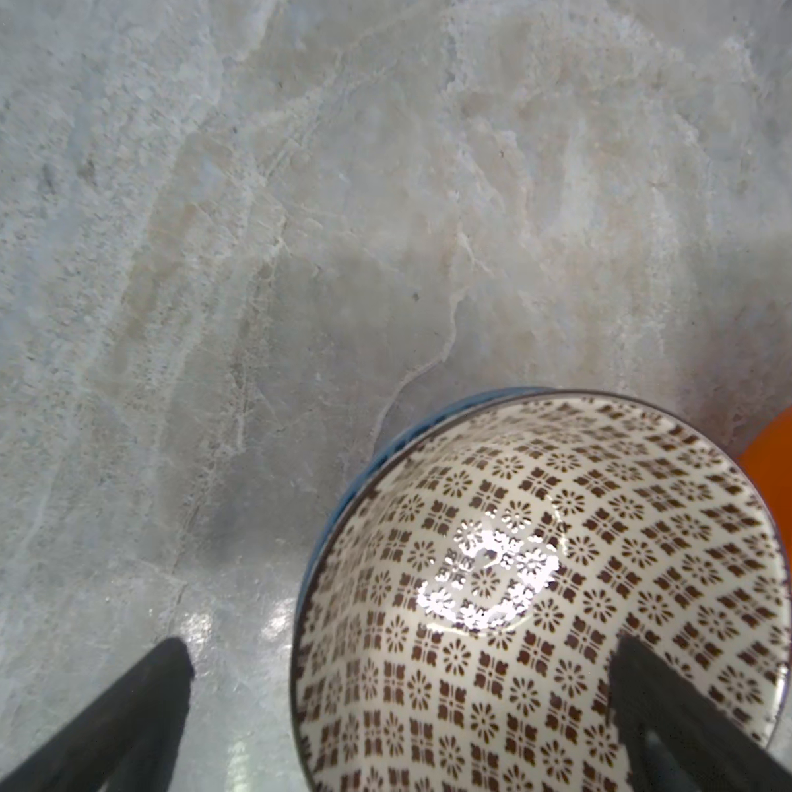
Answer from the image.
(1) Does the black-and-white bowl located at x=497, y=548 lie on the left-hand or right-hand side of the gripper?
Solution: Right, judging by the image.
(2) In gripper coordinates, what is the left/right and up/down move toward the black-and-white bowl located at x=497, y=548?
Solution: It's 0.036 m right and 0.024 m down.
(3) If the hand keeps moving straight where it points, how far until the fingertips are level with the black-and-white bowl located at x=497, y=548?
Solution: About 0.057 m, forward only.
